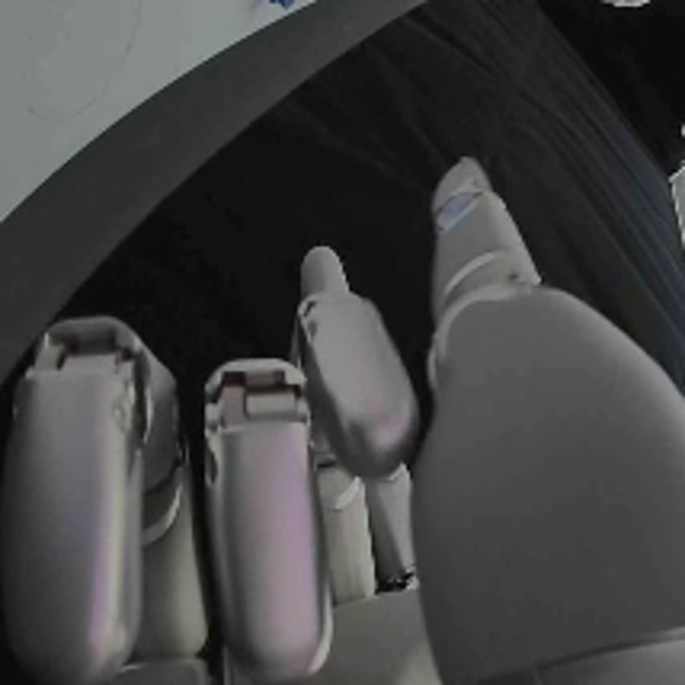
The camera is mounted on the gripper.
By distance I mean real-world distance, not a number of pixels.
Give an estimate of the distance between the spot at pixel column 600, row 36 and the spot at pixel column 286, row 56.

I get 8.3 feet.

Give an estimate of the distance between the spot at pixel column 612, row 206 and the spot at pixel column 612, row 136.

I get 2.1 feet.

Give an estimate of the distance between the spot at pixel column 612, row 280 and the spot at pixel column 644, row 219.

I get 2.6 feet.

